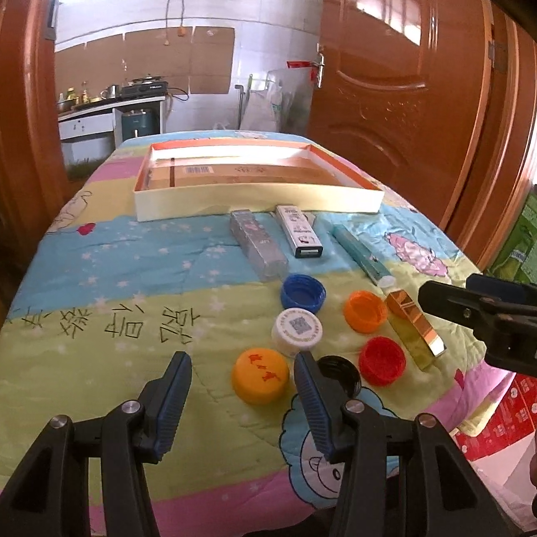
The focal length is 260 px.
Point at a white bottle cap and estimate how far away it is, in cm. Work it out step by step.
Pixel: (296, 329)
Endpoints: (273, 341), (319, 320)
Span in the image = √((319 − 273)² + (341 − 320)²) = 51 px
True span ≈ 3.1 cm
Depth = focal length × true span / span in the image = 260 × 3.1 / 51 = 15.8 cm
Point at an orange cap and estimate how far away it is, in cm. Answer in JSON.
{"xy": [365, 311], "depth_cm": 16.6}
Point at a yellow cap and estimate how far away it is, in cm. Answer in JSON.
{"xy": [261, 374], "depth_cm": 12.4}
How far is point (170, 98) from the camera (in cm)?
152.9
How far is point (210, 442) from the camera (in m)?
0.106
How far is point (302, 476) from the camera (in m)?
0.096
